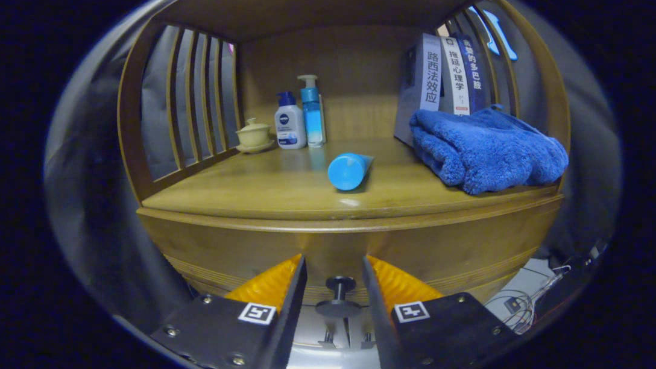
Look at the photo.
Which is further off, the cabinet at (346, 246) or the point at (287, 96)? The point at (287, 96).
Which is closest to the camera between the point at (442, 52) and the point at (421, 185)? The point at (421, 185).
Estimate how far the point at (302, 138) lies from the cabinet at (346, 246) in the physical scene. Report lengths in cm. ~31.5 centimetres.
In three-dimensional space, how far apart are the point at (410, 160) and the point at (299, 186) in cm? ~15.5 centimetres.
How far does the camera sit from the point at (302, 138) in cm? ~39.8 centimetres.
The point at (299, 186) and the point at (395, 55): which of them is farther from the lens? The point at (395, 55).
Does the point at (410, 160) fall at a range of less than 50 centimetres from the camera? Yes.
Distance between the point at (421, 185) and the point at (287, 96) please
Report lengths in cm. ~33.2 centimetres.
